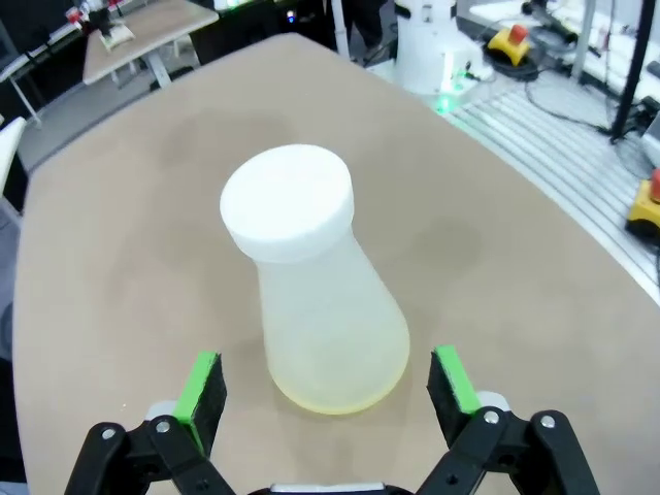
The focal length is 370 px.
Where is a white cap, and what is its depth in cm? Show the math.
Position in the image: (287, 200)
Edge pixels: (224, 222), (351, 186)
Apparent size = √((351 − 224)² + (222 − 186)²) = 132 px
Actual size ≈ 4.7 cm
Depth = focal length × actual size ÷ apparent size = 370 × 4.7 ÷ 132 = 13.2 cm
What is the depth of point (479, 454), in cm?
8.0
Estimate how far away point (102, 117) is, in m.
2.511
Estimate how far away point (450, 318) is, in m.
0.271
